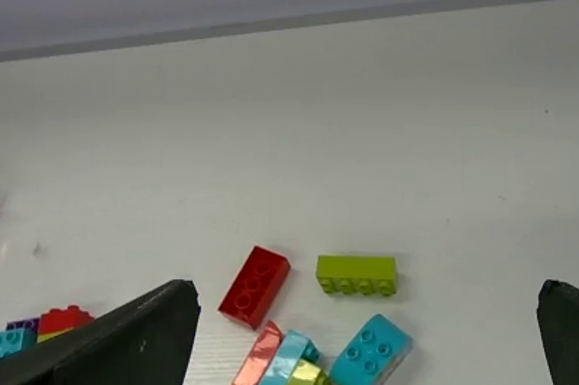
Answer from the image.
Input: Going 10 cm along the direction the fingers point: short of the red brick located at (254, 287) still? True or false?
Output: true
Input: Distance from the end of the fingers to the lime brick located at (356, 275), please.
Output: roughly 30.6 cm
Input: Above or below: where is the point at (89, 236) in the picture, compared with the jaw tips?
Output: above
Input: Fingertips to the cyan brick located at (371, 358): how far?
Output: roughly 27.7 cm
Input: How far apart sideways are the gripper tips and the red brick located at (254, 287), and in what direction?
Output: 9.3 cm left
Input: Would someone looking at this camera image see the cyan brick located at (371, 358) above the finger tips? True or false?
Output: false
